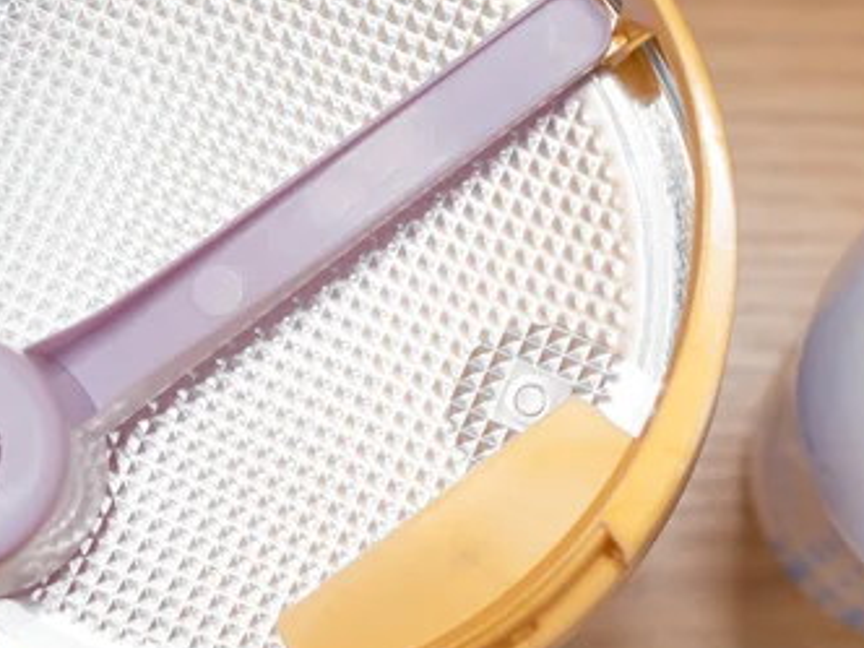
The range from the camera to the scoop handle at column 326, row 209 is 32 cm.
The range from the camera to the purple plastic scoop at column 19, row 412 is 30 cm.
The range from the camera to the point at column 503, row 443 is 32 cm.
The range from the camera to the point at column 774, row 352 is 38 cm.
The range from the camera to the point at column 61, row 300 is 33 cm.
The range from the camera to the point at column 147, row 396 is 32 cm.
